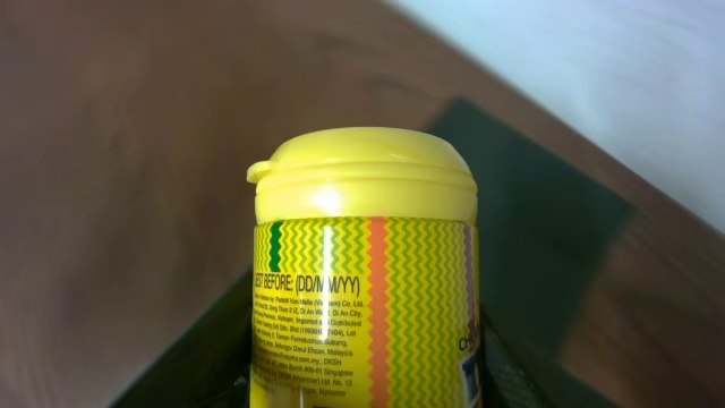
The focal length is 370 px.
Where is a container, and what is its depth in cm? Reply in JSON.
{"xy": [366, 323], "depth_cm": 6.6}
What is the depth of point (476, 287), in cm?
8.0
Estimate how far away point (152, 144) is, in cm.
39.1
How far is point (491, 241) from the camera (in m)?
0.324
